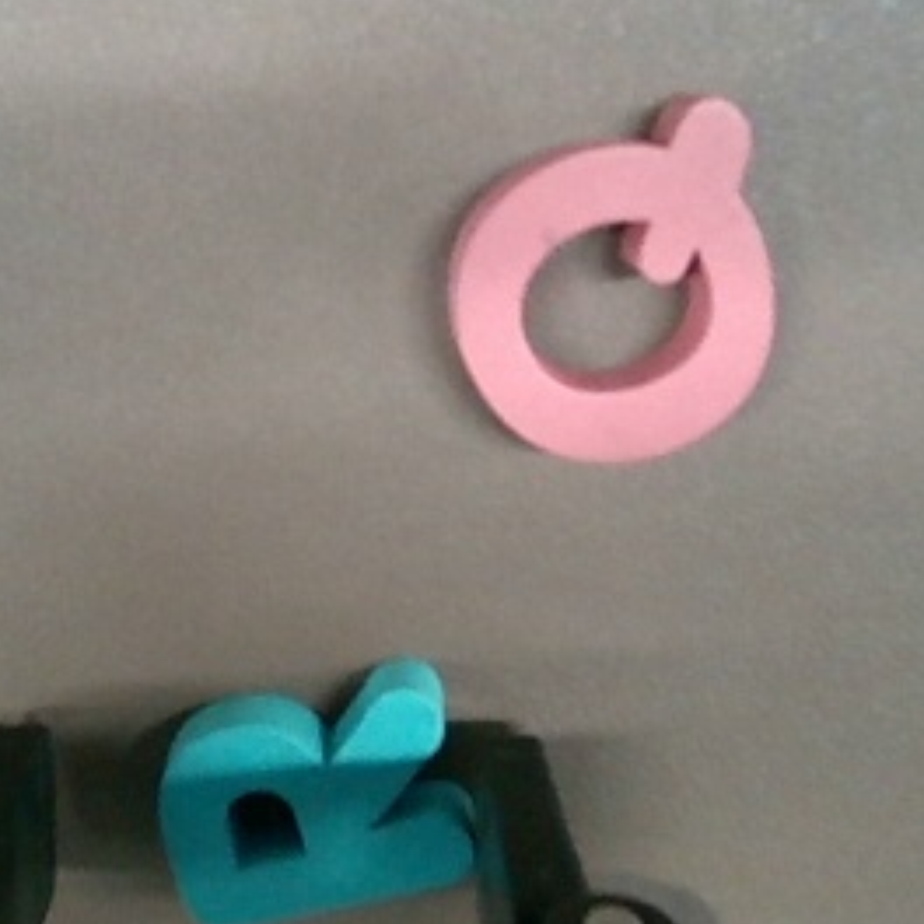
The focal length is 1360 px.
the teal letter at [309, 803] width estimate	3 cm.
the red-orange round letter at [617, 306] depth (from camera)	14 cm.
